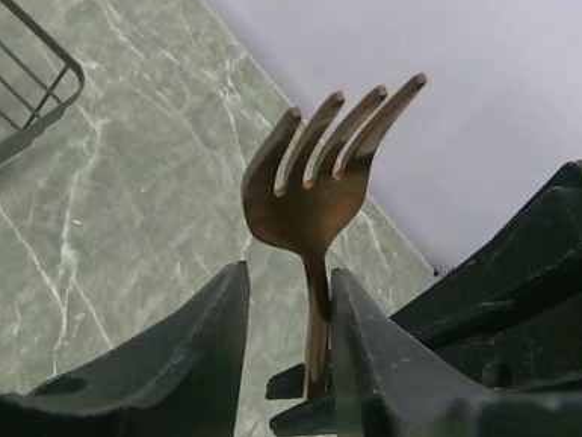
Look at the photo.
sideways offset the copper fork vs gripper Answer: right: 0.3 cm
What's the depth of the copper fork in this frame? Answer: 12.5 cm
